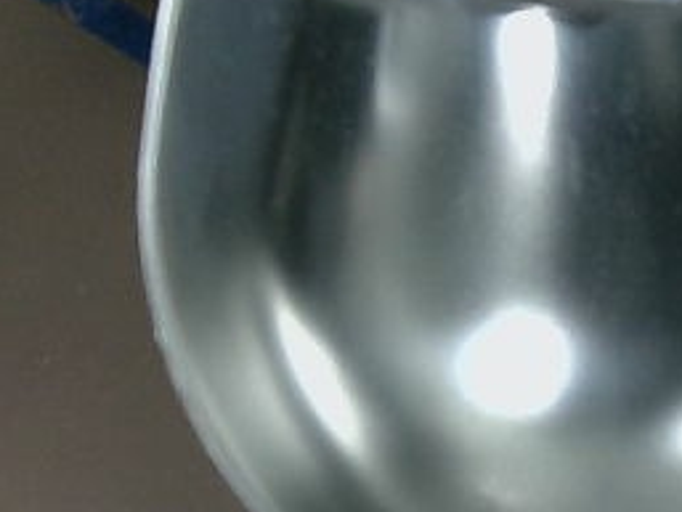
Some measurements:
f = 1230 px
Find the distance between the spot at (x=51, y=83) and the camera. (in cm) 30.1 cm
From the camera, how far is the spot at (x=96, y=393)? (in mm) 308 mm
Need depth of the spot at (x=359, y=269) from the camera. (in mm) 143 mm
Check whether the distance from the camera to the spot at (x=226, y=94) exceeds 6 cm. Yes
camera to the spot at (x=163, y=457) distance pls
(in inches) 12.1 in
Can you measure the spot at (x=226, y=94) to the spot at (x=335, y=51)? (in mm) 15 mm
